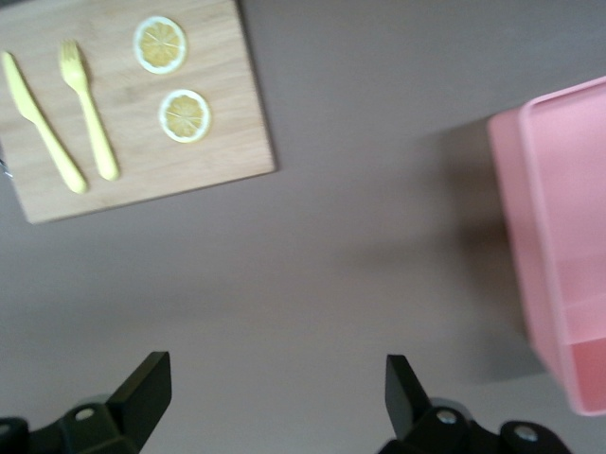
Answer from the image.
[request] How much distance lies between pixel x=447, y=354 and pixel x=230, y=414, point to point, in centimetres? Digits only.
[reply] 31.8
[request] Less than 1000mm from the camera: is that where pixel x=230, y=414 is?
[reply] Yes
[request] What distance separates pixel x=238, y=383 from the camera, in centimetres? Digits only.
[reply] 51.7
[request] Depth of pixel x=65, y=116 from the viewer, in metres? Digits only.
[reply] 0.433
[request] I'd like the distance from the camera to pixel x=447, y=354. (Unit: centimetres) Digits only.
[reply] 47.7
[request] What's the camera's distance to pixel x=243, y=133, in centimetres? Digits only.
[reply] 42.1
